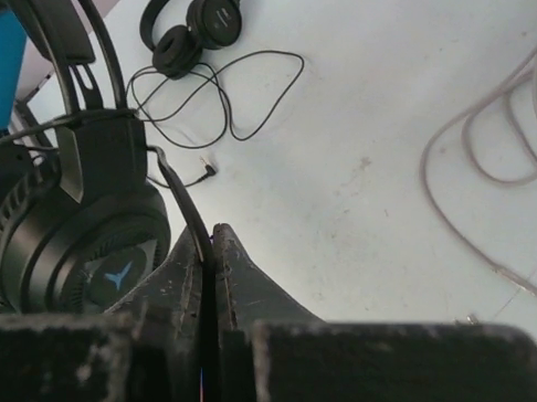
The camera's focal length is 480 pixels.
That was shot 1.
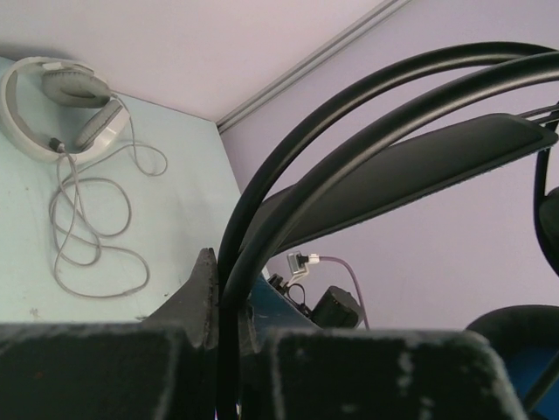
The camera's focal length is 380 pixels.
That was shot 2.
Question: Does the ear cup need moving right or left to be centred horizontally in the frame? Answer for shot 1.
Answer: Right.

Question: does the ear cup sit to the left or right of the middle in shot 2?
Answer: Left.

